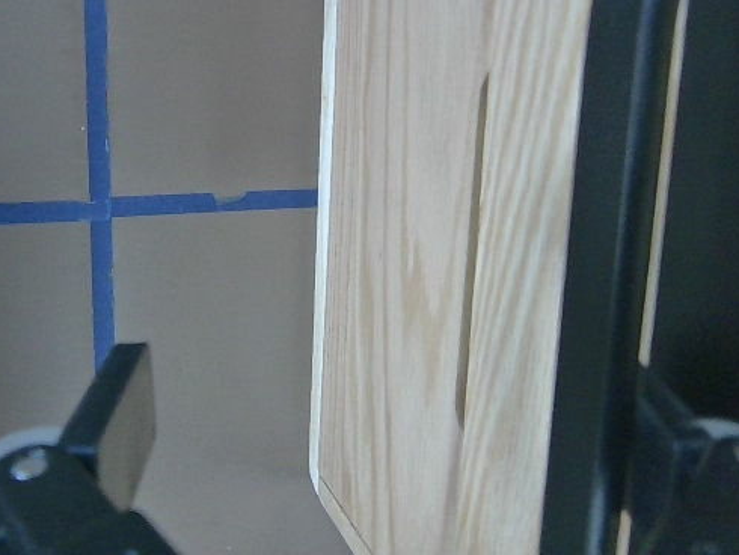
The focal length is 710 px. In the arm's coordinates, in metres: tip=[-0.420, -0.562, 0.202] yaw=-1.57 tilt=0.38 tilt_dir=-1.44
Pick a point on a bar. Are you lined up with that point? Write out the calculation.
Bar: pixel (608, 254)
Going straight down, the gripper lands at: (192, 209)
Gap right in the picture ≈ 0.024 m
Gap up in the picture ≈ 0.034 m (measured parallel to the ground, though from here the point appears below the landing spot)
Picture right, in the arm's axes = (cos(yaw), sin(yaw)) = (cos(-1.57), sin(-1.57)) = (0.001, -1.000)
Picture up, in the arm's axes = (-sin(yaw), cos(yaw)) = (1.000, 0.001)
Move = gap right * picture right + gap up * picture up = 0.024 * (0.001, -1.000) + 0.034 * (1.000, 0.001) = (0.034, -0.024) m
New position = tip + move = (-0.420, -0.562) + (0.034, -0.024) = (-0.386, -0.586) m
Length of the move = sqrt(0.034^2 + (-0.024)^2) = 0.042 m
Lined up (within 0.02 m)? 0.042 >= 0.02, so no
